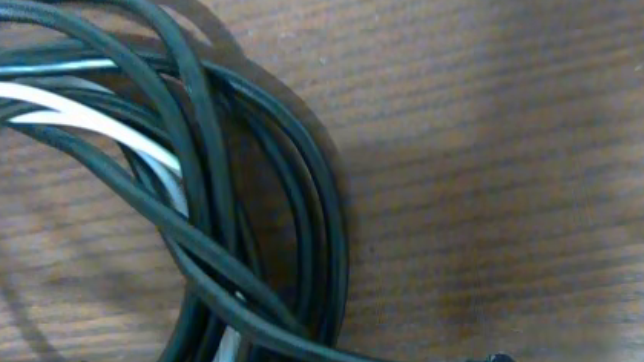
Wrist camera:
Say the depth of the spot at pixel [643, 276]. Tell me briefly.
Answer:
The spot at pixel [643, 276] appears at a camera distance of 3.7 in.
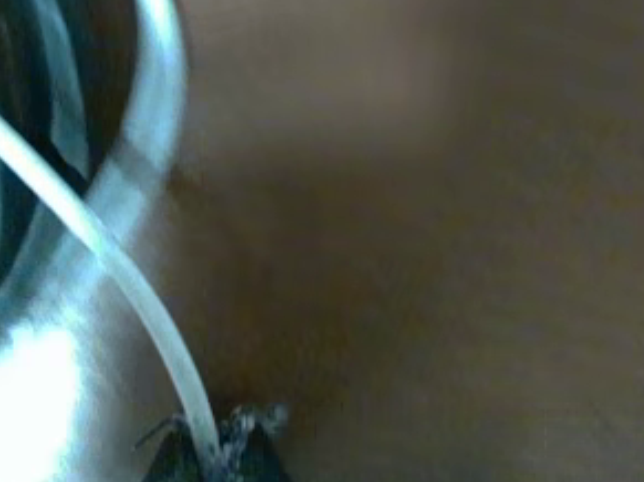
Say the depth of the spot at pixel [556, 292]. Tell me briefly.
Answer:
The spot at pixel [556, 292] appears at a camera distance of 3.8 in.
